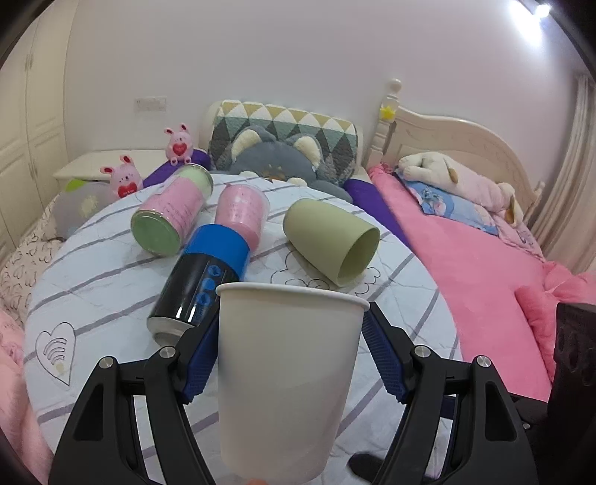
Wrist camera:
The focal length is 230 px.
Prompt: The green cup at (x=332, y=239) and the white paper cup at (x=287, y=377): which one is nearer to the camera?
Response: white paper cup

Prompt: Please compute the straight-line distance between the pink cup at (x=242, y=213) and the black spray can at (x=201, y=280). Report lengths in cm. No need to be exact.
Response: 11

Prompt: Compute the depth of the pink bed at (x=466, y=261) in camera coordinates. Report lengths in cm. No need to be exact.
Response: 63

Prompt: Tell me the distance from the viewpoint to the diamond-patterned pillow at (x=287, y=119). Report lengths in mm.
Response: 923

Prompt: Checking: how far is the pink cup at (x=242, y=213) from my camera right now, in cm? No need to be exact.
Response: 25

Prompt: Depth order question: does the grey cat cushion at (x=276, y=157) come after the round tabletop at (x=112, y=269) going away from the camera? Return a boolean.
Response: true

